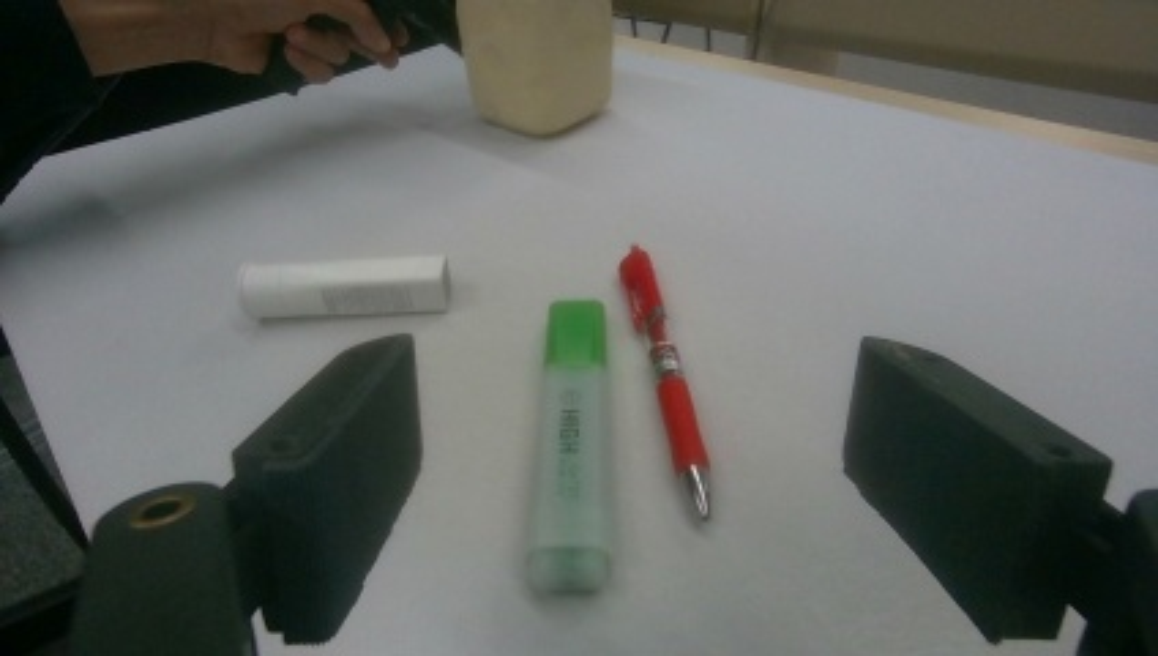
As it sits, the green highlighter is 16 mm tall.
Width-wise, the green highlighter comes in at 22 mm.
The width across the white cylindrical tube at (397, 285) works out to 23 mm.
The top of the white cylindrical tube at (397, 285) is 21 mm above the table.
